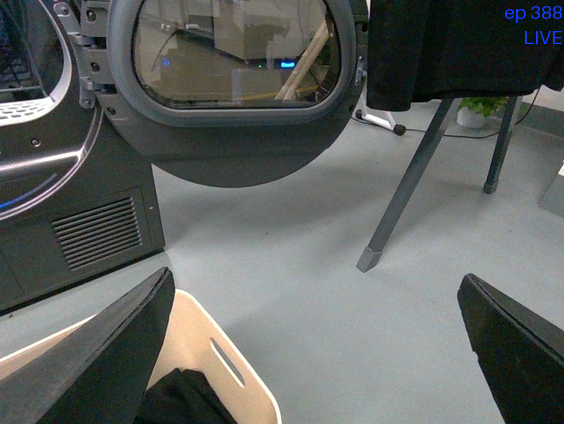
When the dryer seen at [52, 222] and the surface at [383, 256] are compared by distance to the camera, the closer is the dryer seen at [52, 222].
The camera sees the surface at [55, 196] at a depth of 69.0 cm.
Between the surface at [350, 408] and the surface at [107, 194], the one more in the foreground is the surface at [350, 408].
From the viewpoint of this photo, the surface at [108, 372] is 6.9 cm away.
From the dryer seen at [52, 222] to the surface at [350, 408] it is 67.3 cm.
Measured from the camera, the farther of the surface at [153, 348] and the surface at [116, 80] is the surface at [116, 80].
